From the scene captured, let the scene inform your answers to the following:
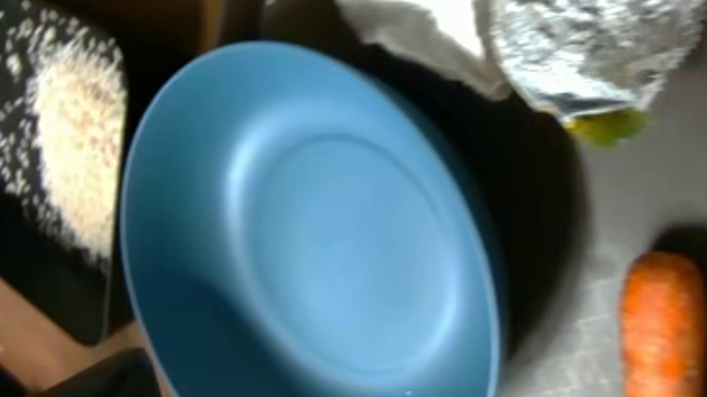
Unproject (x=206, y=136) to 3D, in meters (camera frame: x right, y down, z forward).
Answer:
(-0.067, -0.030, 0.309)

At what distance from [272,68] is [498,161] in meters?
0.100

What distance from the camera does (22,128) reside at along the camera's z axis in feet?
1.498

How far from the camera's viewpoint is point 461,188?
0.208 m

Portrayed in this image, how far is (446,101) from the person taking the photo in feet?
0.838

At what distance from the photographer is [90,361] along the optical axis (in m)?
0.480

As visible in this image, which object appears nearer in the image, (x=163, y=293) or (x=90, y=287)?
(x=163, y=293)

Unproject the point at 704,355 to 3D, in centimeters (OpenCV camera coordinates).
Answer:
(11.7, 5.3, 19.7)

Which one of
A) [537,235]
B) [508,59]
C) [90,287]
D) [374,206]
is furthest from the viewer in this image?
[90,287]

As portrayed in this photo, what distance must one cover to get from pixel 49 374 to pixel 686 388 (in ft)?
1.546

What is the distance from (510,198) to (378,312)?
0.091 m

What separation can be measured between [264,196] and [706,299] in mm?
208

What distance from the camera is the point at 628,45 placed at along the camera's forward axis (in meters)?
0.193

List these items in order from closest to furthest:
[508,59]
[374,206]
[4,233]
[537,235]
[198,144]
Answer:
[508,59] → [537,235] → [374,206] → [198,144] → [4,233]

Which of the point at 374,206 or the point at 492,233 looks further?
the point at 374,206

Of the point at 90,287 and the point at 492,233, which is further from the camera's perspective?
the point at 90,287

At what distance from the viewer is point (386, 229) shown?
11.23 inches

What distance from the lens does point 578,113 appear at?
171mm

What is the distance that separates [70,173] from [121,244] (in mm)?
129

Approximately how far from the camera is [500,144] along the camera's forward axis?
0.245 meters

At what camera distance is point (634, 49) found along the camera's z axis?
0.191 metres

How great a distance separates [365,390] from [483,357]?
8.8 cm

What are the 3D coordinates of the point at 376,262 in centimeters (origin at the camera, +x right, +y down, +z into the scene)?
(1.2, 2.9, 29.4)
